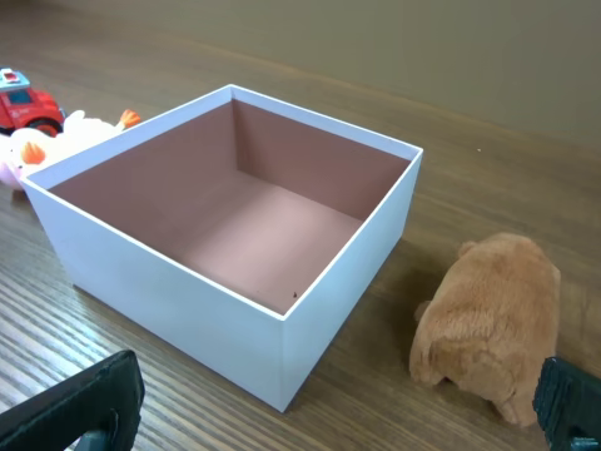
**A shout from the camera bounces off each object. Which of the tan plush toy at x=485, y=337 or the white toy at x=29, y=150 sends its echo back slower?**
The white toy

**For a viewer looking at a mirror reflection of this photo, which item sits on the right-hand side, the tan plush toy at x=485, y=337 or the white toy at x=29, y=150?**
The white toy

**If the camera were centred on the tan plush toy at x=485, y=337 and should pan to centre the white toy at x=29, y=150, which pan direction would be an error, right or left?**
Right

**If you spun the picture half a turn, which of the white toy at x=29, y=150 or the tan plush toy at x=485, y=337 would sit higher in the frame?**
The tan plush toy

